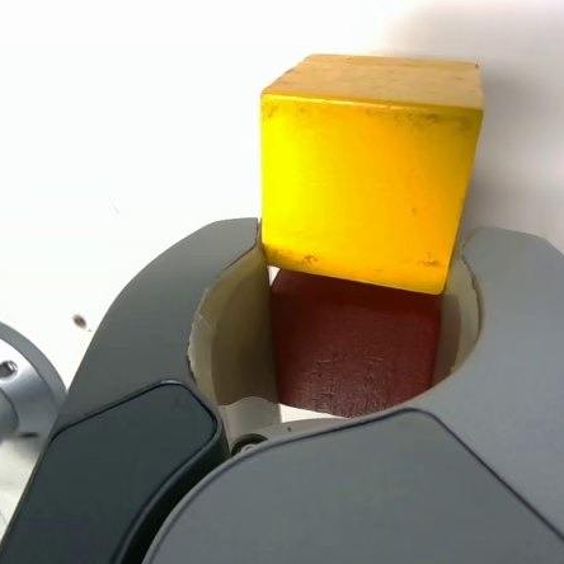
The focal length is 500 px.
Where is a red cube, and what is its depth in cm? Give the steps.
Location: (355, 341)
Endpoints: (274, 336), (434, 363)
Apparent size = sqrt((434 - 274)^2 + (363 - 336)^2) = 162 px
True size: about 3.7 cm
Distance = focal length * true size / apparent size = 500 * 3.7 / 162 = 11.4 cm
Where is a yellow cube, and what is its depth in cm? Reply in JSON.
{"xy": [370, 169], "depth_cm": 9.4}
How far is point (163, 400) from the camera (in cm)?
7.2
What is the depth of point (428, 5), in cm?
16.4
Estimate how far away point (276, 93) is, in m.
0.094
